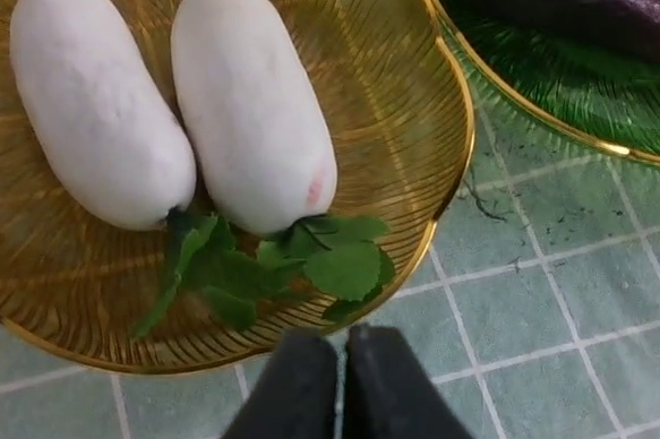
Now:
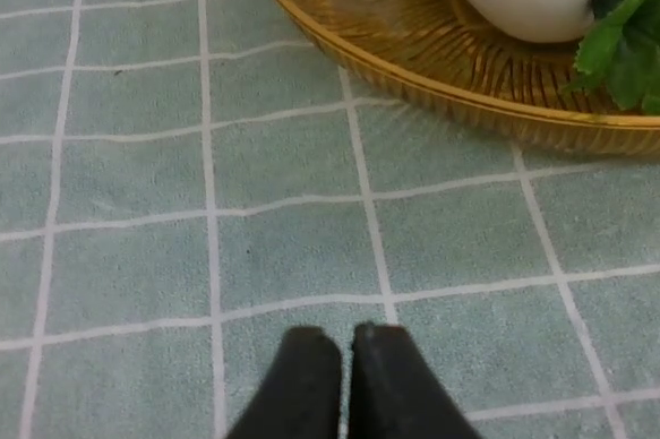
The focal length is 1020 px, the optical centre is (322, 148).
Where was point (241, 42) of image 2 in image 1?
out of view
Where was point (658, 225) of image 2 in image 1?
[207, 402]
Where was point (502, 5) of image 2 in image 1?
[94, 211]
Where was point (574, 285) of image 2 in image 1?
out of view
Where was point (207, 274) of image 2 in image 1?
out of view
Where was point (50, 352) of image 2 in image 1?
out of view
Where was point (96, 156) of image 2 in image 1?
out of view
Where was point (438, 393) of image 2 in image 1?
on the gripper
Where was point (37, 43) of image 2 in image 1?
out of view
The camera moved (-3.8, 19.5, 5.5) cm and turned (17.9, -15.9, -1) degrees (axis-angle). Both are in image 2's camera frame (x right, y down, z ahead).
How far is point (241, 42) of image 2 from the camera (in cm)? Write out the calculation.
Match in image 1: out of view, so can't triangulate
Estimated depth ≈ 36.8 cm
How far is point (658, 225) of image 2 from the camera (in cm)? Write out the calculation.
Match in image 1: (207, 402)
Lens distortion: small
With the camera's turn undone = (207, 402) rotated by (-17.9, 15.9, 1) degrees = (490, 788)
Parallax in y = 788 − 225 = 563 px
Pixels from centre = 788 − 148 = 640 px
Depth = (focal length × move down − pixels from centre × move ahead) / parallax = (1020 × 19.5 − 640 × 5.5) / 563 = (19890 − 3520) / 563 = 16370 / 563 = 29.1 cm
